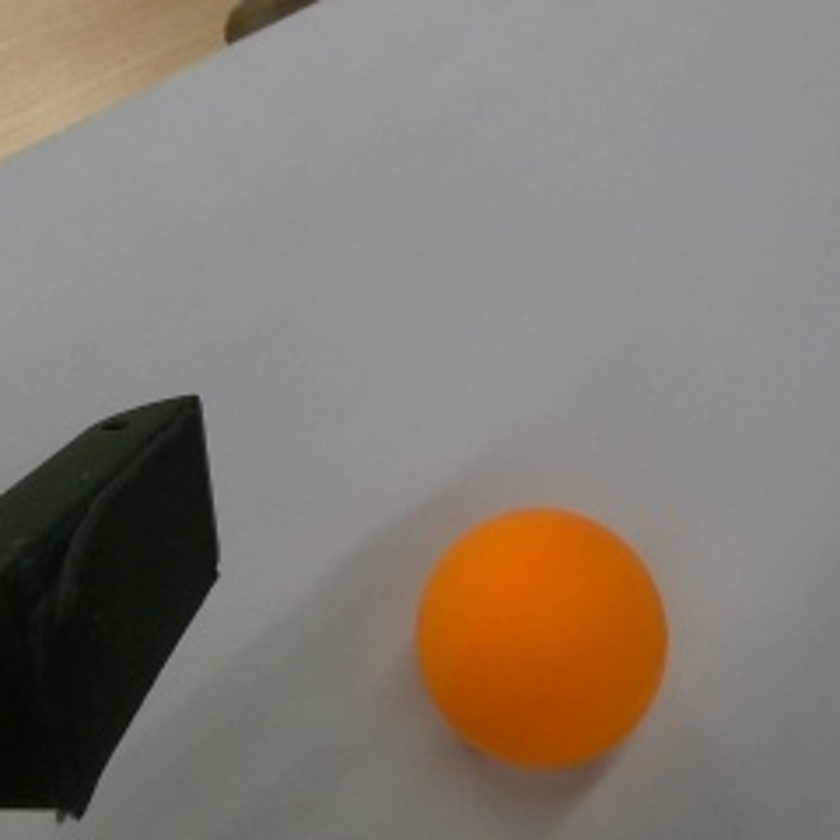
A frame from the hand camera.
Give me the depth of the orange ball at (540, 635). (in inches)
4.3 in.
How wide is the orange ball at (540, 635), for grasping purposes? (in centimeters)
3.8 cm.
